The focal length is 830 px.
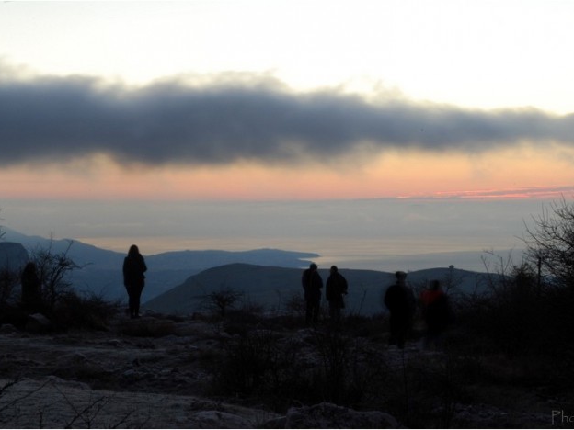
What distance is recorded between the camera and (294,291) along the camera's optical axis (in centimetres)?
3309

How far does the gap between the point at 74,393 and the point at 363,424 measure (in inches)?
169

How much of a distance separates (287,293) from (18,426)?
92.0 feet

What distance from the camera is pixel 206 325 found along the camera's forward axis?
2407 cm

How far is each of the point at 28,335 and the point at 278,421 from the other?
11.5 m

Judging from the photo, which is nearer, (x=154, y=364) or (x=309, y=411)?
(x=309, y=411)

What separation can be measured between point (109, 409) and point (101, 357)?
5.87 metres

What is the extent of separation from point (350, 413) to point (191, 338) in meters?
10.6

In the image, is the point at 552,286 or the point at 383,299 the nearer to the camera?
the point at 552,286

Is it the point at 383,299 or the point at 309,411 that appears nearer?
the point at 309,411

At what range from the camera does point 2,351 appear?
658 inches

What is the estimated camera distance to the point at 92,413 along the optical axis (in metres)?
10.2

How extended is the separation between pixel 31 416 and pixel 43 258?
51.8 feet

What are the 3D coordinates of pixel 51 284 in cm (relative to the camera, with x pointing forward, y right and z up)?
(2393, -677, -200)

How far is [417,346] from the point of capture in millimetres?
19910

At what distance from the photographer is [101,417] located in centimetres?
1010

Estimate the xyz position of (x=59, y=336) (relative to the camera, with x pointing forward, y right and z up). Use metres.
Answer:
(19.83, -5.44, -2.91)

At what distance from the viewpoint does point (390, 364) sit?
1607cm

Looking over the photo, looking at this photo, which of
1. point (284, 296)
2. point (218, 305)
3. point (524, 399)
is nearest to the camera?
point (524, 399)

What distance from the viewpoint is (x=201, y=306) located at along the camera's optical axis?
110 ft

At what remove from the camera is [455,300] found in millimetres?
23526

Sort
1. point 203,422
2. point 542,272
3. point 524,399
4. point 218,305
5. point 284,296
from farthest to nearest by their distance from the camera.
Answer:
point 284,296
point 218,305
point 542,272
point 524,399
point 203,422

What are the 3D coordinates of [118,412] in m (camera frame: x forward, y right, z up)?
(10.58, -2.15, -2.52)
